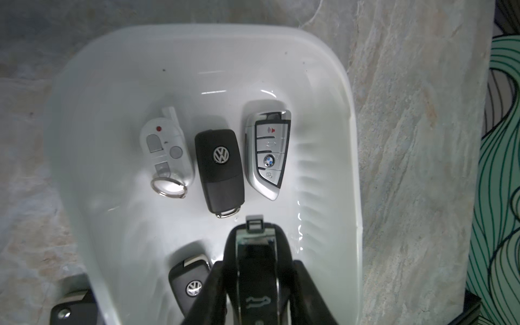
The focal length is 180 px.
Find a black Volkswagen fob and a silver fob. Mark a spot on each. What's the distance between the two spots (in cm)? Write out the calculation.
Black Volkswagen fob: at (219, 161), depth ~ 14.4 cm
Silver fob: at (268, 126), depth ~ 15.7 cm
Gap across the image ~ 4.8 cm
Depth gap = 15.7 - 14.4 = 1.3 cm
Straight-line distance = sqrt(gap across the image**2 + depth gap**2) = sqrt(4.8**2 + 1.3**2) = 5.0 cm
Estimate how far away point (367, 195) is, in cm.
23.6
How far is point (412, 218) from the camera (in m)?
0.280
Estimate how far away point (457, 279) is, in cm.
36.3
